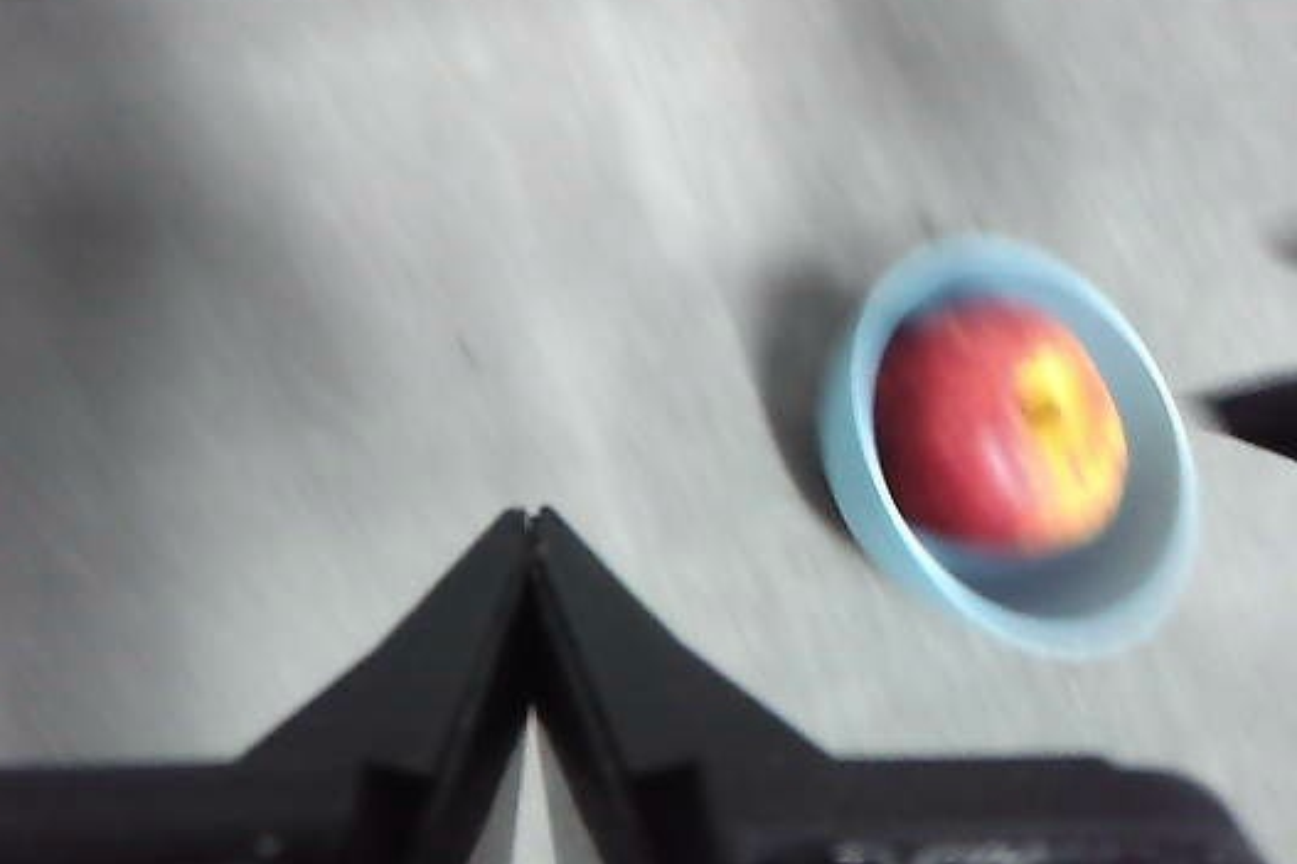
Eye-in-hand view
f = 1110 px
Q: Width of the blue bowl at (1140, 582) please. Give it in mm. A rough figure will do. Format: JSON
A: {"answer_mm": 124}
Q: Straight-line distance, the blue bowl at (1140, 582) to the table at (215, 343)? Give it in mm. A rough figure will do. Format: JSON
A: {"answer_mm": 289}
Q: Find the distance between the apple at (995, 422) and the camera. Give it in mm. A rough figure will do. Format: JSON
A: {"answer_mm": 338}
